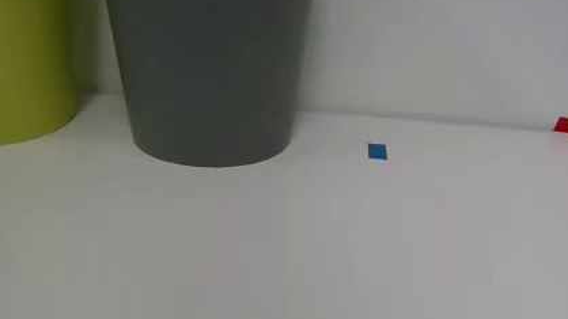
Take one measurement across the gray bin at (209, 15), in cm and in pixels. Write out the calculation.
Real size ≈ 17.1 cm
Edge pixels: (107, 12), (308, 31)
Size in the image = √((308 − 107)² + (31 − 12)²) = 202 px
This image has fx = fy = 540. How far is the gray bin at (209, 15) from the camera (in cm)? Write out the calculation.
Distance from the camera = focal length × real size ÷ size in the image = 540 × 17.1 ÷ 202 = 45.7 cm
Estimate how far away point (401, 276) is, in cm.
36.0
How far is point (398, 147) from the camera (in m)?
0.56
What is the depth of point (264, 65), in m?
0.45
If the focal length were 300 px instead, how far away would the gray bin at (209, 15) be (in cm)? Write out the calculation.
Distance from the camera = focal length × real size ÷ size in the image = 300 × 17.1 ÷ 202 = 25.4 cm
